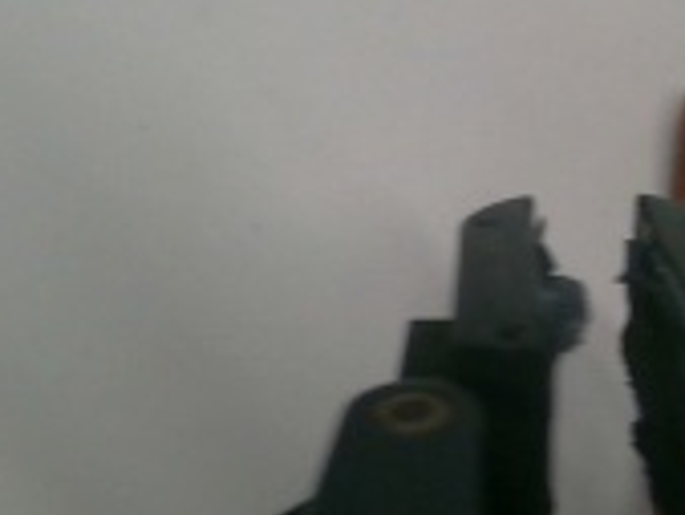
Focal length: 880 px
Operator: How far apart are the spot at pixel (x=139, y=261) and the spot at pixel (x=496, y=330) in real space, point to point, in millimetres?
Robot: Approx. 93 mm
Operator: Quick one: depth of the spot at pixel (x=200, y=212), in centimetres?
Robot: Approx. 15.6 cm
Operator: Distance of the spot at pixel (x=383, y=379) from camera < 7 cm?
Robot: No
